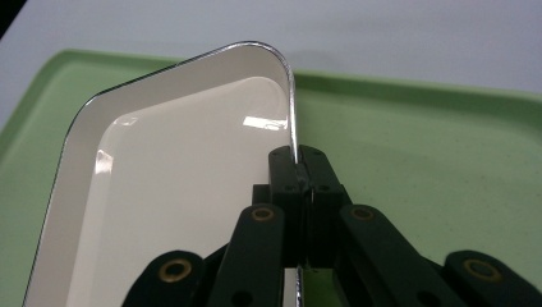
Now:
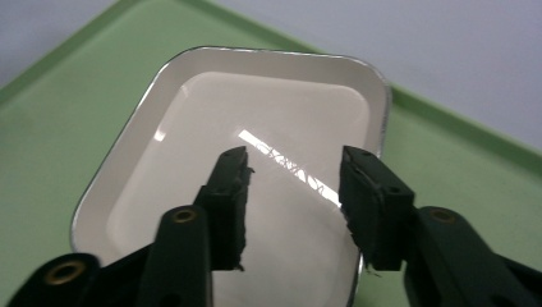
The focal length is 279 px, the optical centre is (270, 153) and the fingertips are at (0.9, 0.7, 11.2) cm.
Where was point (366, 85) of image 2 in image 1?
[266, 66]
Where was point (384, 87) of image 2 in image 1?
[280, 60]
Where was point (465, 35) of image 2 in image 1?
out of view
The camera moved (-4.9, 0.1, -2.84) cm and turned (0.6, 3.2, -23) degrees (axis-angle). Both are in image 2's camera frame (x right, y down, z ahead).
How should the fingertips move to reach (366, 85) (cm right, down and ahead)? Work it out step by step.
Match in image 1: (266, 66)
Lens distortion: small
Without the rotation = (266, 66) rotated by (-0.6, -3.2, 23) degrees = (284, 71)
Parallax in x = 284 − 366 = -82 px
Pixels from centre = 284 − 270 = 14 px
Depth = (focal length × move right − pixels from centre × move ahead) ÷ parallax = (279 × (-4.9) − 14 × (-2.84)) ÷ (-82) = (-1367.1 − (-39.76)) ÷ (-82) = -1327.34 ÷ (-82) = 16.2 cm
Right of the camera = (x − centre x) × depth ÷ focal length = (366 − 270) × 16.2 ÷ 279 = 5.6 cm
Down from the camera = (y − centre y) × depth ÷ focal length = (85 − 153) × 16.2 ÷ 279 = -3.9 cm
Offset = (right, down, depth) − fingertips = (5.6, -3.9, 16.2) − (0.9, 0.7, 11.2) = (4.7, -4.6, 5.0) cm
If I closed now, would that point be between the fingertips? no
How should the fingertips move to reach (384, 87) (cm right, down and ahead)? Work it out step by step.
Match in image 1: (280, 60)
Lens distortion: small
Without the rotation = (280, 60) rotated by (-0.6, -3.2, 23) degrees = (300, 72)
Parallax in x = 300 − 384 = -84 px
Pixels from centre = 300 − 270 = 30 px
Depth = (focal length × move right − pixels from centre × move ahead) ÷ parallax = (279 × (-4.9) − 30 × (-2.84)) ÷ (-84) = (-1367.1 − (-85.2)) ÷ (-84) = -1281.9 ÷ (-84) = 15.3 cm
Right of the camera = (x − centre x) × depth ÷ focal length = (384 − 270) × 15.3 ÷ 279 = 6.3 cm
Down from the camera = (y − centre y) × depth ÷ focal length = (87 − 153) × 15.3 ÷ 279 = -3.6 cm
Offset = (right, down, depth) − fingertips = (6.3, -3.6, 15.3) − (0.9, 0.7, 11.2) = (5.4, -4.3, 4.1) cm
If I closed now, would that point be between the fingertips? no
